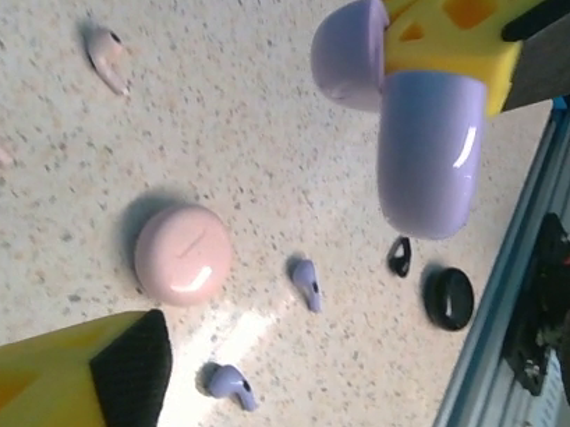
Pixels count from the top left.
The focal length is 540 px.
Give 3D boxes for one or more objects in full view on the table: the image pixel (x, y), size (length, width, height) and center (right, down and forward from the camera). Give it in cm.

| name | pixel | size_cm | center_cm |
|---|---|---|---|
| pink earbud | [103, 46] | [3.1, 1.0, 1.6] | [-8.5, -7.3, 26.5] |
| pink earbud case | [184, 253] | [4.6, 4.3, 2.1] | [-5.1, 2.0, 27.7] |

